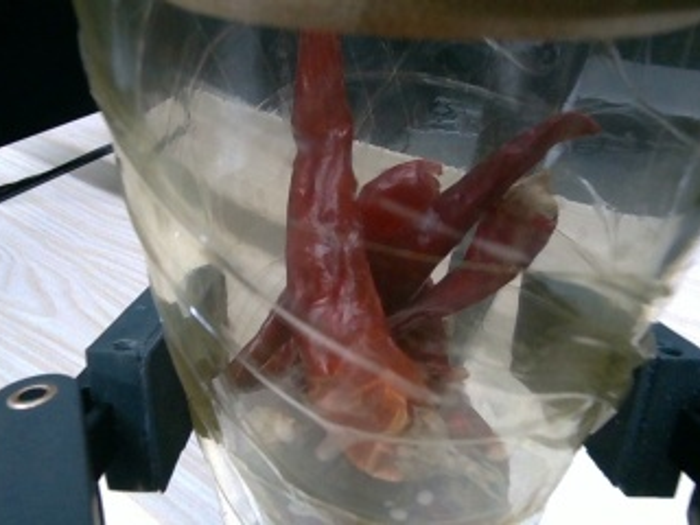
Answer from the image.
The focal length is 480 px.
Estimate depth: the spot at pixel (114, 246).
[A] 122.9 centimetres
[B] 21.3 centimetres
[C] 68.6 centimetres
[D] 38.3 centimetres
D

Estimate depth: the spot at pixel (29, 160).
[A] 340.2 centimetres
[B] 49.6 centimetres
[C] 94.2 centimetres
[D] 179.0 centimetres
B

Estimate depth: the spot at pixel (49, 300).
[A] 3.2 centimetres
[B] 7.0 centimetres
[C] 15.3 centimetres
[D] 33.1 centimetres
D

Estimate depth: the spot at pixel (77, 399).
[A] 6.1 centimetres
[B] 13.3 centimetres
[C] 28.8 centimetres
[D] 62.3 centimetres
A

